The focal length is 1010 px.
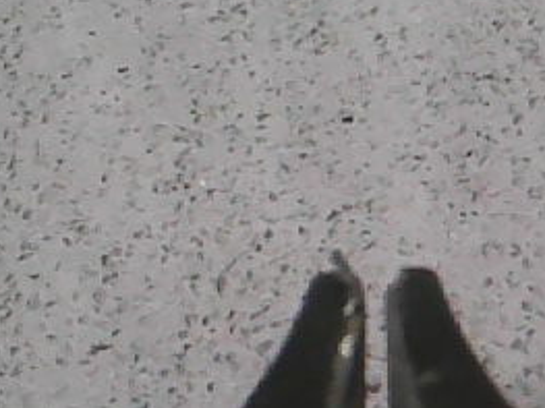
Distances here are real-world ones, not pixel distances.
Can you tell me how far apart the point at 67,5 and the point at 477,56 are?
113mm

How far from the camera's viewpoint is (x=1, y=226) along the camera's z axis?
241 mm

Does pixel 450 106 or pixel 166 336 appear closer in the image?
pixel 166 336

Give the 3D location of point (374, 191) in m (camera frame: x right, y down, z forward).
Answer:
(0.023, -0.003, 0.231)

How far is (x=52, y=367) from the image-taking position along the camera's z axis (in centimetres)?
22.0

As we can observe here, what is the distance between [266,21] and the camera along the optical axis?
0.868 ft

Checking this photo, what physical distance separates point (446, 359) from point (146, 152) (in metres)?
0.163

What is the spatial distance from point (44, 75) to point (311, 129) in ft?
0.239

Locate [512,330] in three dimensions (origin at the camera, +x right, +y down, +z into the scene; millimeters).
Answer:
(49, 26, 208)

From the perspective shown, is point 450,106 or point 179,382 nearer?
point 179,382

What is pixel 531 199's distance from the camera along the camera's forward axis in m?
0.224

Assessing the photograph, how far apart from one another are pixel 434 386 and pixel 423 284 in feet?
0.064

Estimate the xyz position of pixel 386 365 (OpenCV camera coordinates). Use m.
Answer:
(0.010, 0.014, 0.092)

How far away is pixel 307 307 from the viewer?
0.345 feet

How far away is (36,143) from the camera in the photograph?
25.3 cm

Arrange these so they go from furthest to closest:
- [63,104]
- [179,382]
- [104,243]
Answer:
[63,104]
[104,243]
[179,382]

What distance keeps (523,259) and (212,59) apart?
95 mm

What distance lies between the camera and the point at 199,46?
26.3 cm

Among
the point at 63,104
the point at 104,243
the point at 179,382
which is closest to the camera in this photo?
the point at 179,382

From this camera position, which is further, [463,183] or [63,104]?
[63,104]

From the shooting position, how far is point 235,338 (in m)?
0.217

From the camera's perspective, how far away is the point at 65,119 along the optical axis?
0.256 meters
